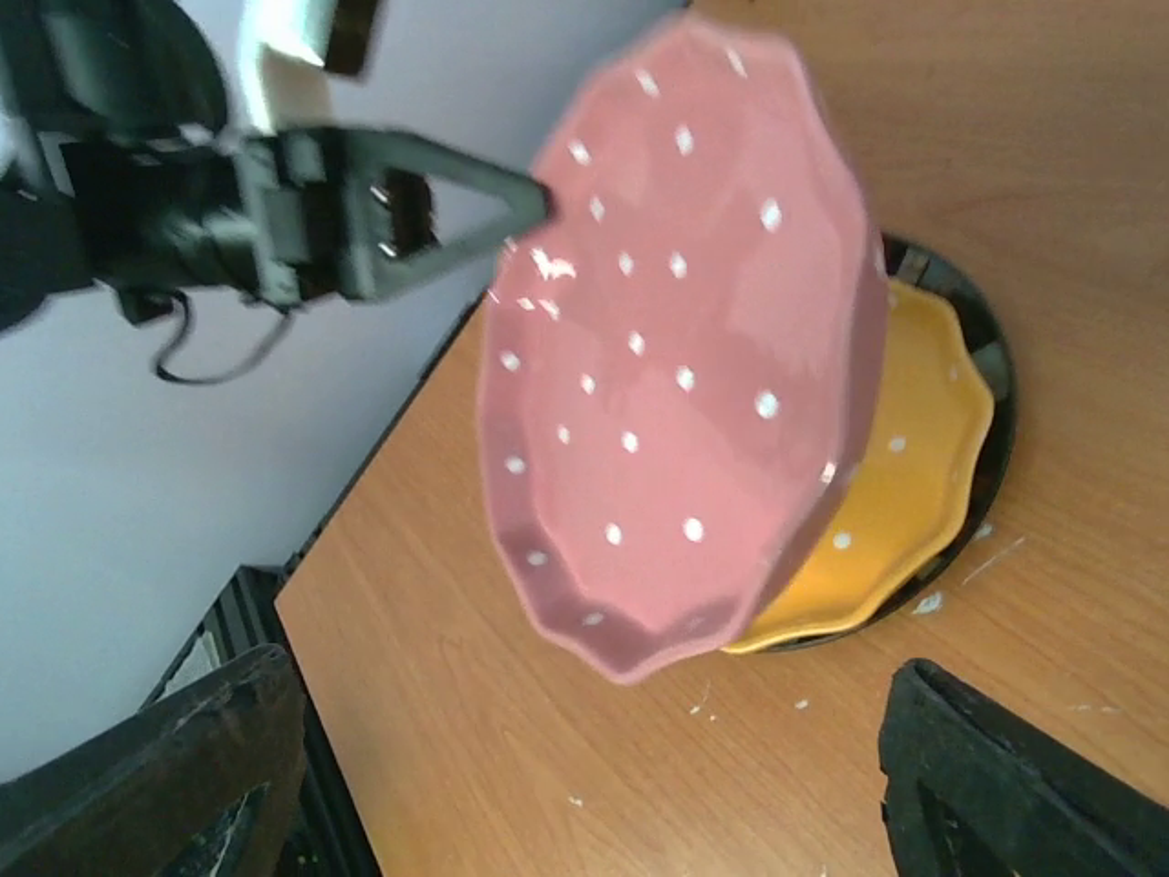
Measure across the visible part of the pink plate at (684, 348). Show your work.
Actual span: about 17.8 cm
Edge pixels: (599, 670), (764, 35)
Span in the image = sqrt((764 - 599)^2 + (670 - 35)^2) = 656 px
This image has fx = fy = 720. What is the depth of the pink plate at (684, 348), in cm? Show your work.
Depth = focal length * actual span / span in the image = 720 * 17.8 / 656 = 19.5 cm
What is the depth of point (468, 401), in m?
0.563
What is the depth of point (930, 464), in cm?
27.4
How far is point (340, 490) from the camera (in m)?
0.701
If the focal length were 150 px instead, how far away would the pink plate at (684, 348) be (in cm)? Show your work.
Depth = focal length * actual span / span in the image = 150 * 17.8 / 656 = 4.1 cm
